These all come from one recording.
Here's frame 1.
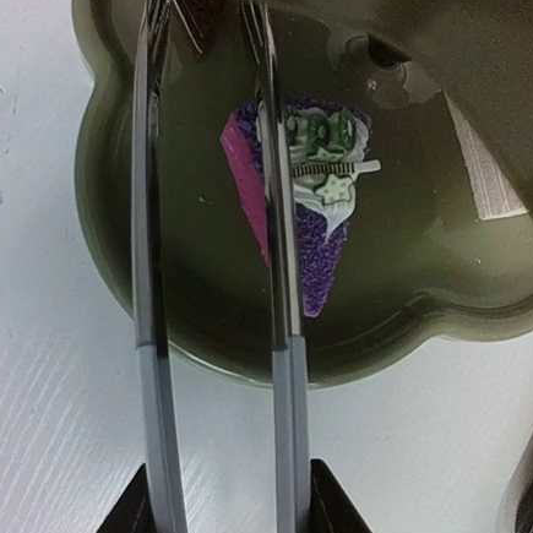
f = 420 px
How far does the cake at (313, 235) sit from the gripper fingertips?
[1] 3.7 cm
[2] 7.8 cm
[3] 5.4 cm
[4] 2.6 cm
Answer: 2
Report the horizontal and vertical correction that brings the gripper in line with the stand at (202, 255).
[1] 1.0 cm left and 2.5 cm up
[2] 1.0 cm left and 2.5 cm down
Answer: 1
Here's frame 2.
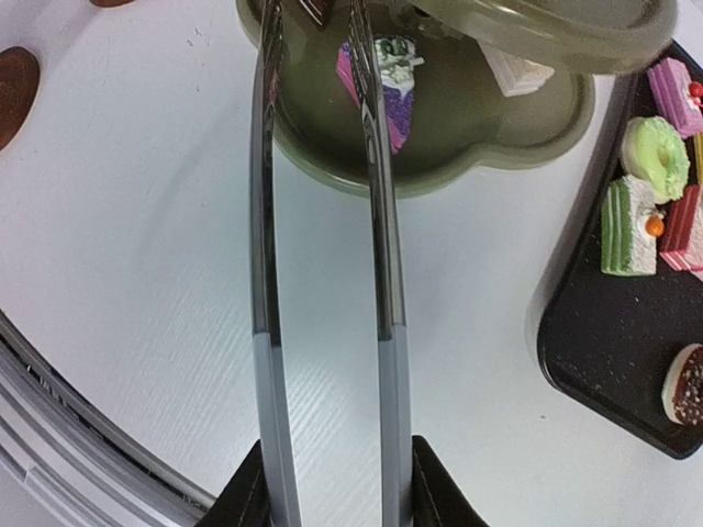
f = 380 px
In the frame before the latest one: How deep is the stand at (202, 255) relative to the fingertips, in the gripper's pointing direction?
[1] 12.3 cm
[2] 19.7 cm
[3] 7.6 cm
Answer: 3
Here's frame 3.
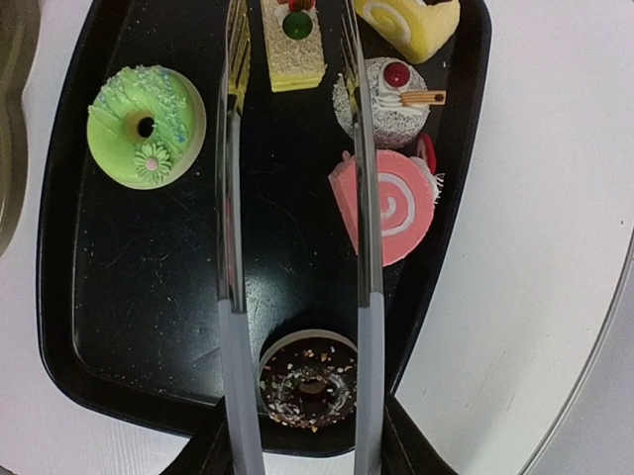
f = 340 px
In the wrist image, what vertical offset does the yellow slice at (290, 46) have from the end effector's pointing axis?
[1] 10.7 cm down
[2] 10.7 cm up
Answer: 2
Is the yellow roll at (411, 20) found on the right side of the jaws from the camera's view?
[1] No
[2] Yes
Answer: 2
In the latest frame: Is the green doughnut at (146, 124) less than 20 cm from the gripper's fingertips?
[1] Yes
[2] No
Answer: 1
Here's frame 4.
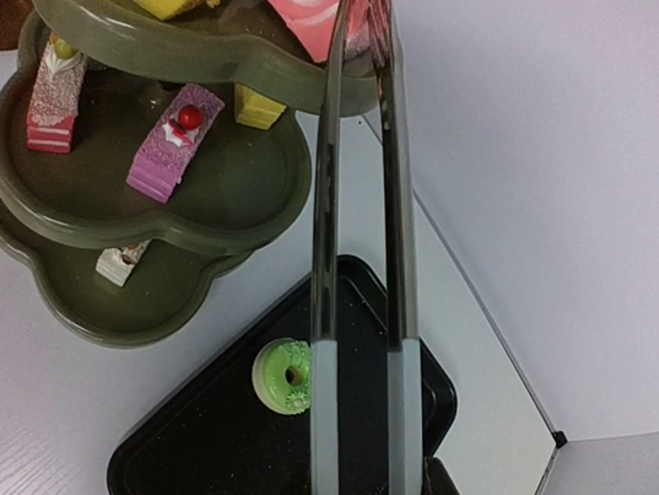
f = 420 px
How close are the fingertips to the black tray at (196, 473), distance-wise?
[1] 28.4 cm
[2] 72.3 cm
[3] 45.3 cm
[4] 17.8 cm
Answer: 1
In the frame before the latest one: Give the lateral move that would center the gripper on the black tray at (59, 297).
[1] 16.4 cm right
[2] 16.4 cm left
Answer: 2
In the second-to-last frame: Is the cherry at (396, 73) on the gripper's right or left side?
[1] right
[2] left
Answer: 1
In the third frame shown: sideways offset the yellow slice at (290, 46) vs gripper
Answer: 0.8 cm left
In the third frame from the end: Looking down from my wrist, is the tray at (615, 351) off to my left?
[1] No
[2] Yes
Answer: 1
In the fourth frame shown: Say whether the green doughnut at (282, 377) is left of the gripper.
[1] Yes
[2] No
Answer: 1
